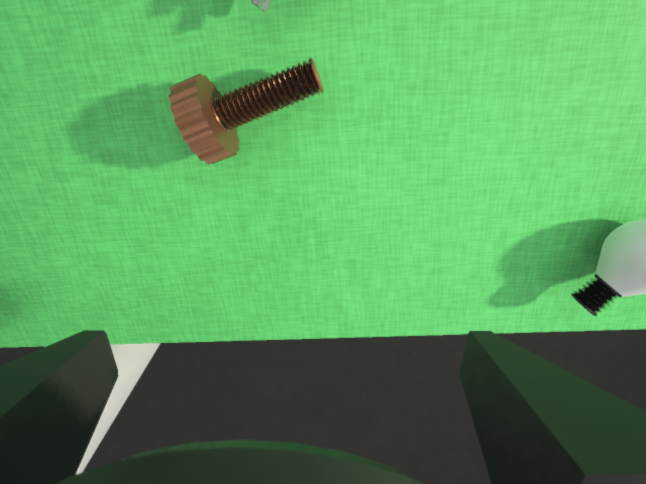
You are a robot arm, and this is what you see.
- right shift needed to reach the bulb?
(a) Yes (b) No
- a
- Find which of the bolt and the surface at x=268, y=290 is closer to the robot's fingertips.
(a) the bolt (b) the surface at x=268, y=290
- a
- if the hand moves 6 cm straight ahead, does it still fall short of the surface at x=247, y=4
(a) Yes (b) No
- a
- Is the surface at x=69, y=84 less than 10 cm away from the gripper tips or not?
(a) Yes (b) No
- b
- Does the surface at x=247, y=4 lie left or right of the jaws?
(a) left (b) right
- a
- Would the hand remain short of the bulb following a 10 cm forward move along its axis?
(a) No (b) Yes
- a
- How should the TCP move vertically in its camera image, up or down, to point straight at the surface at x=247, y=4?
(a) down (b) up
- b
